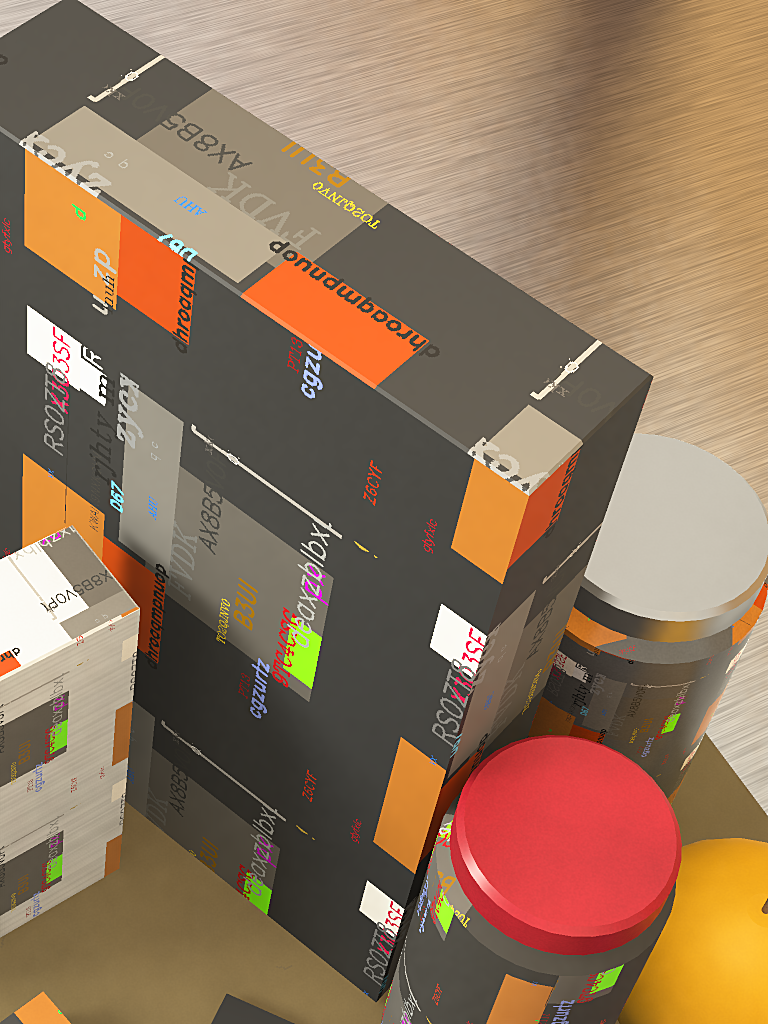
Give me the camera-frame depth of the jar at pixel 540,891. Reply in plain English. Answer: The camera is separated from the jar at pixel 540,891 by 58.2 centimeters.
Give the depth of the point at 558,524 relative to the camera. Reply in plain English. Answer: In this image, the depth of the point at 558,524 is roughly 54.0 centimeters.
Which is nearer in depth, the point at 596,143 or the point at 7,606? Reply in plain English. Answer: Of the point at 596,143 and the point at 7,606, the shallower in depth is the point at 7,606.
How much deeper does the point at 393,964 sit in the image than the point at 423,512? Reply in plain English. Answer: Measured from the camera, the point at 393,964 sits behind the point at 423,512 by 16.5 centimeters.
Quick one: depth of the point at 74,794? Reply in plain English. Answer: The distance from the camera to the point at 74,794 is 66.8 centimeters.
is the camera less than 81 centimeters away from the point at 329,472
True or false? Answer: true
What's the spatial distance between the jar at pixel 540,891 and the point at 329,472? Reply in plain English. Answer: In the real scene, the jar at pixel 540,891 and the point at 329,472 are separated by 13.2 centimeters, point to point.
